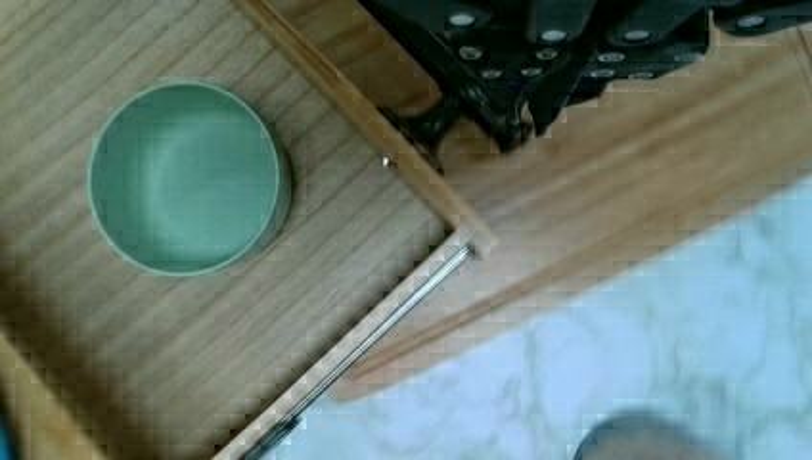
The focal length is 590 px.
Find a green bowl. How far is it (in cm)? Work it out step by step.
Location: (190, 171)
Opposite edges: (139, 94), (230, 263)
Span in pixels = sqrt((230 - 139)^2 + (263 - 94)^2) = 192 px
True span: about 11.5 cm
Distance = focal length * true span / span in pixels = 590 * 11.5 / 192 = 35.3 cm
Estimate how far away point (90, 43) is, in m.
0.41
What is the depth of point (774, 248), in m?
0.39
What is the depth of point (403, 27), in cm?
33.8
